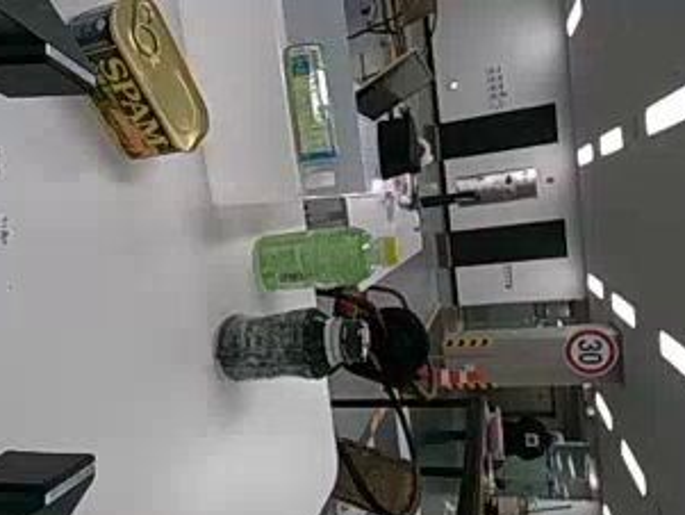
I need the length of the bottle at column 317, row 258. I need it in cm. Tell me briefly. around 15.3 cm
How wide do my fingers need to spread to hold the bottle at column 317, row 258 (cm)? Answer in a sentence. That'd be about 6.1 cm.
Report the depth value at the bottle at column 317, row 258. I need it in cm. Tell me briefly. Looks like 51.5 cm.
